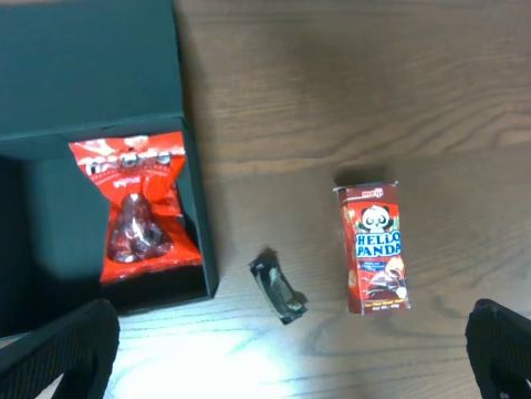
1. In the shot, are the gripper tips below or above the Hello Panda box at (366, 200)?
below
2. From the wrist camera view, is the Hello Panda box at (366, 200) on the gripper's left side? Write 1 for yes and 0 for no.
0
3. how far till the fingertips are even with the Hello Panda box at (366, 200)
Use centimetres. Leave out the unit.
28.9
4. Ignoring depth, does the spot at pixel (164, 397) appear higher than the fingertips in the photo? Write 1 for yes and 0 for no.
0
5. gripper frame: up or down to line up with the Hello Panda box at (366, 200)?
down
